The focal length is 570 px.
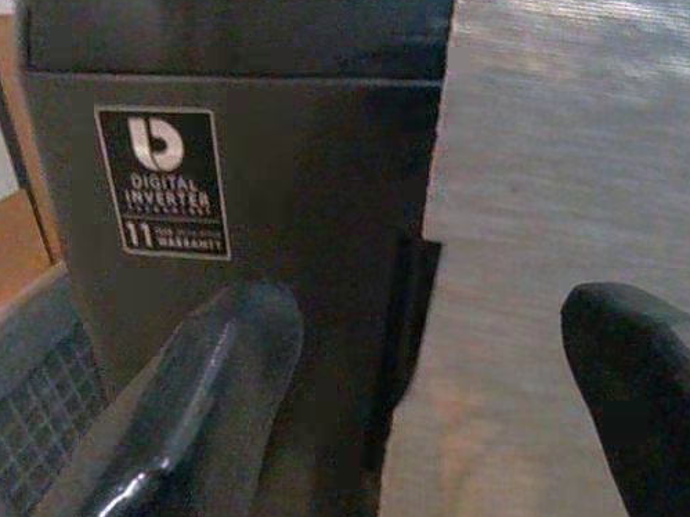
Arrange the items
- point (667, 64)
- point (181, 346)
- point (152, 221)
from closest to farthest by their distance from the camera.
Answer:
1. point (181, 346)
2. point (667, 64)
3. point (152, 221)

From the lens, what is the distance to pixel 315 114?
0.205m

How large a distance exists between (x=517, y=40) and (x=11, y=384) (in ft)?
2.012

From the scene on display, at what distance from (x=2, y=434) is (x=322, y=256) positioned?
515 mm

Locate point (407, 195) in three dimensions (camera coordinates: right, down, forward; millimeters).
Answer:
(24, -24, 212)

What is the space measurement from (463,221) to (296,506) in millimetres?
195

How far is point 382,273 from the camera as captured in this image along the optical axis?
0.230 meters

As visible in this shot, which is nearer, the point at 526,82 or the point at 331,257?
the point at 526,82

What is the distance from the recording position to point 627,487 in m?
0.079

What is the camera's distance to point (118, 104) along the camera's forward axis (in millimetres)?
220

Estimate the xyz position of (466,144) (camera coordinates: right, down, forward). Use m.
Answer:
(0.044, -0.041, 0.197)

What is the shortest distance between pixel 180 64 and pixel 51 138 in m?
0.070

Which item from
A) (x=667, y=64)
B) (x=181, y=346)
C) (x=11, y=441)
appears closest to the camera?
(x=181, y=346)

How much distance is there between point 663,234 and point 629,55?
7.0 centimetres

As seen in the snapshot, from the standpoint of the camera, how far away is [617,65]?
0.181 metres

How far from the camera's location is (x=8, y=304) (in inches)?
25.06

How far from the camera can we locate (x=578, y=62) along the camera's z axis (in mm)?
181

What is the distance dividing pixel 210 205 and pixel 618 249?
0.162m

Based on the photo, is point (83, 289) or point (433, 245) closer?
point (433, 245)

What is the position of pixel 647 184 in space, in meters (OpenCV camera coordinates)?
(0.112, -0.027, 0.198)

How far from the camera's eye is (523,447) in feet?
0.845

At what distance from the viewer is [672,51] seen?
0.585ft

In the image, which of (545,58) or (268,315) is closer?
(268,315)
